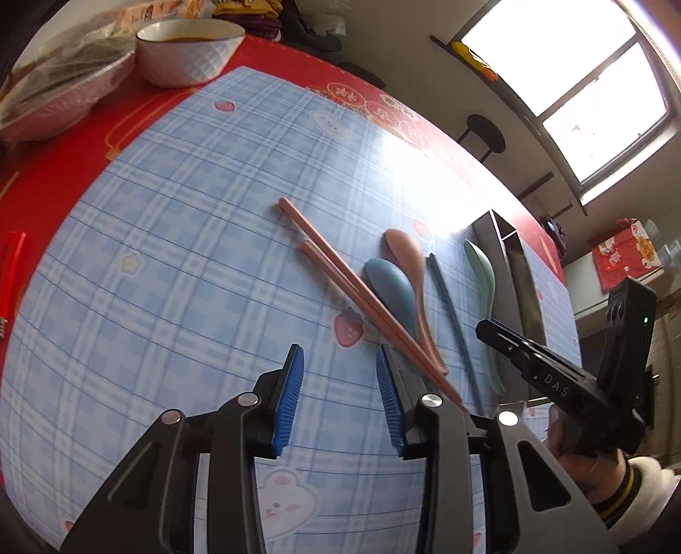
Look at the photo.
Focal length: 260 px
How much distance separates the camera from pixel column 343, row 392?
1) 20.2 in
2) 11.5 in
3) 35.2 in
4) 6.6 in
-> 4
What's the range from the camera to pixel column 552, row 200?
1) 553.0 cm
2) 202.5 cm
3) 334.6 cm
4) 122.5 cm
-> 4
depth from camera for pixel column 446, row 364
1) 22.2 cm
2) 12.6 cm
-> 1
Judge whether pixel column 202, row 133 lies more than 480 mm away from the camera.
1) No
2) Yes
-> 1
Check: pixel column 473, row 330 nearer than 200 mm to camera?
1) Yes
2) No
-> 2
